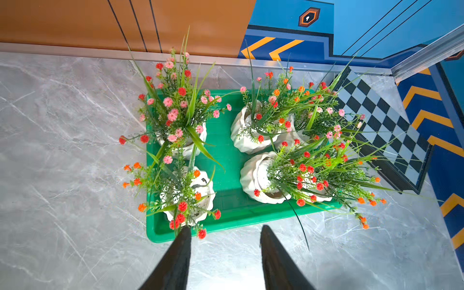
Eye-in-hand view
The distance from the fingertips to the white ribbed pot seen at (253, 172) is 7.7 in.
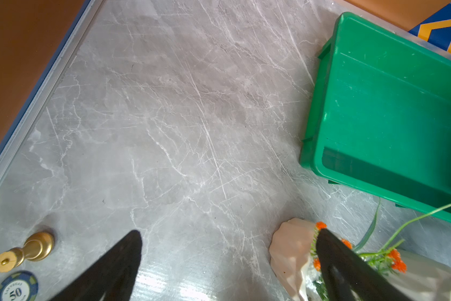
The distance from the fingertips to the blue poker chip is 11.2 in.
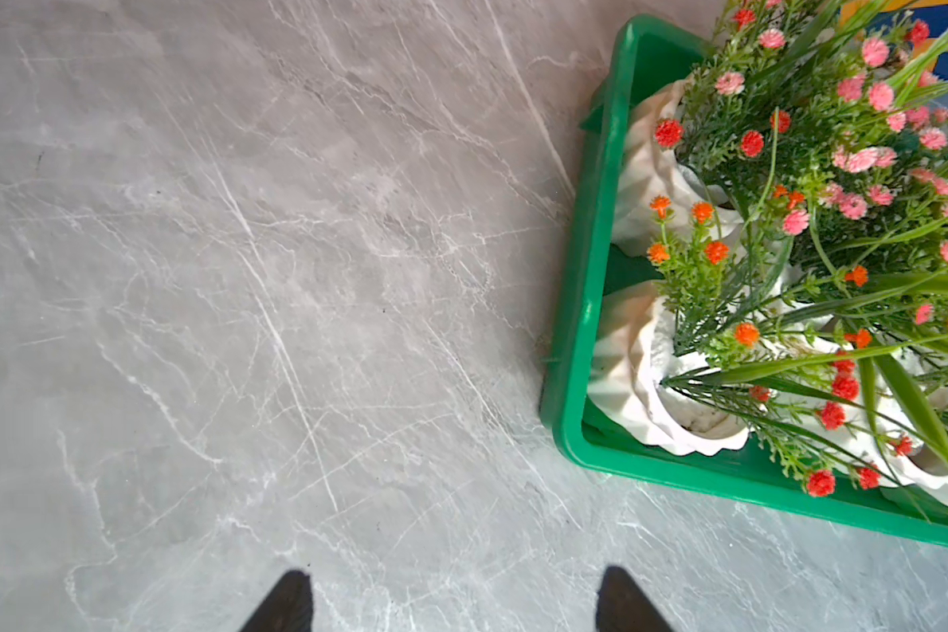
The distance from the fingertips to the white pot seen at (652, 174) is 9.9 in.
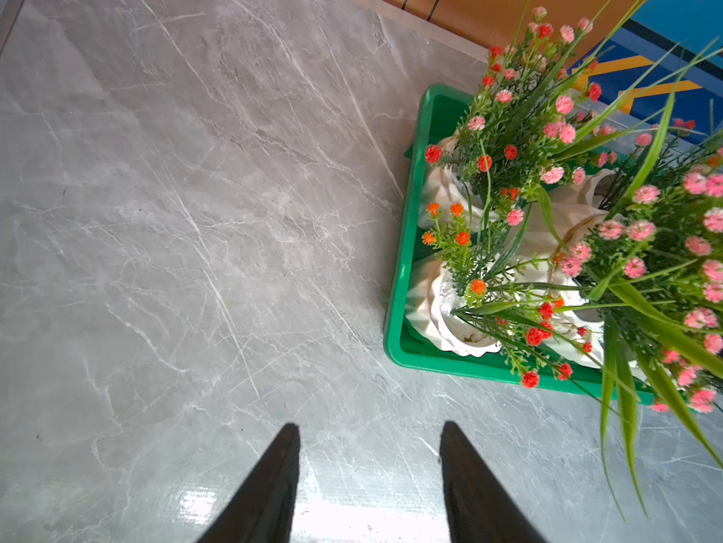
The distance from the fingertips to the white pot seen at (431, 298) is 6.3 in.
